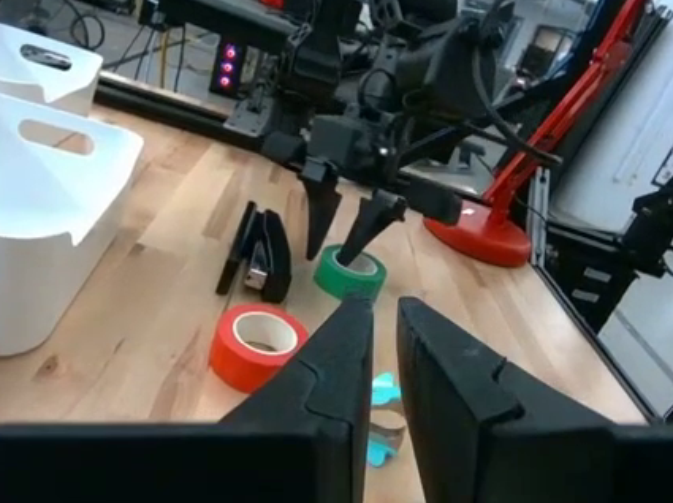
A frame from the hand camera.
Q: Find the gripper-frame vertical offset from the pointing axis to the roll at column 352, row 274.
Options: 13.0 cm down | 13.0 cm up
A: 13.0 cm down
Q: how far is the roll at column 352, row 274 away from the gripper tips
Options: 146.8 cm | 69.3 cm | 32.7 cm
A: 32.7 cm
